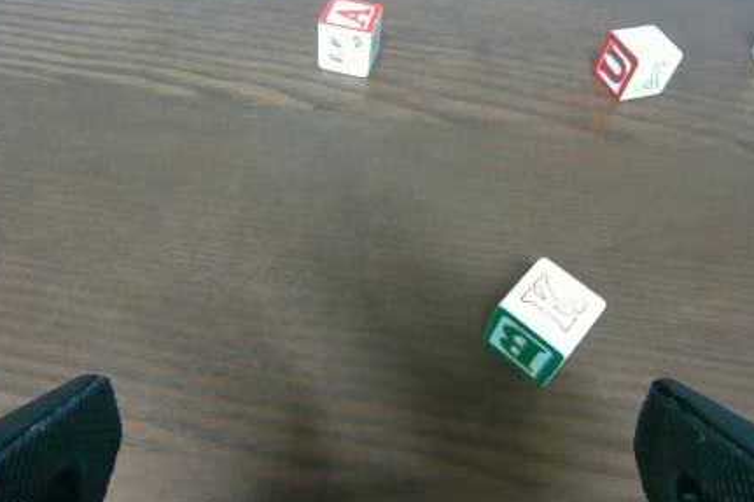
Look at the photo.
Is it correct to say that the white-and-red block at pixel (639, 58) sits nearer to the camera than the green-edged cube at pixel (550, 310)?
no

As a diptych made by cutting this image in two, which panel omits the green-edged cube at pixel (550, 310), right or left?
left

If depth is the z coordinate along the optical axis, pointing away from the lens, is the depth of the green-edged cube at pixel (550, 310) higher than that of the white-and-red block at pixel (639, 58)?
no

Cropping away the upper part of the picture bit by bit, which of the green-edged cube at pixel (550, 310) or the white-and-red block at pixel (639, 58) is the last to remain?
the green-edged cube

